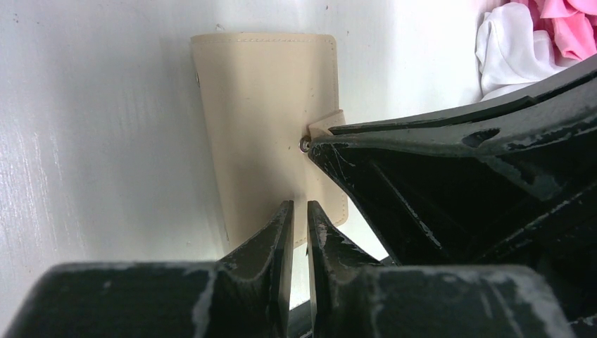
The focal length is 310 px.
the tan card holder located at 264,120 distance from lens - 0.131 meters
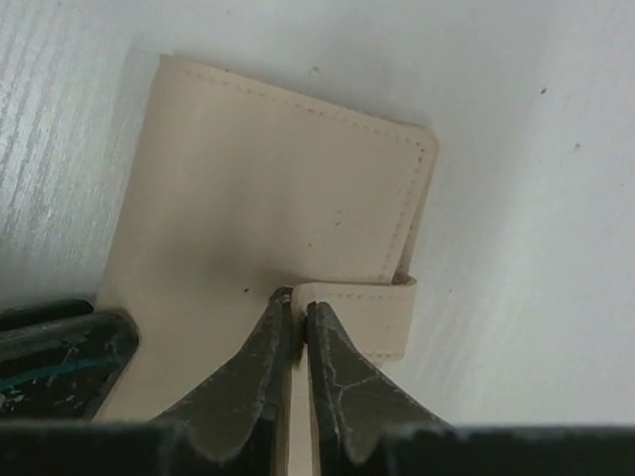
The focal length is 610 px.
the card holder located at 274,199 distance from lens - 0.155 meters
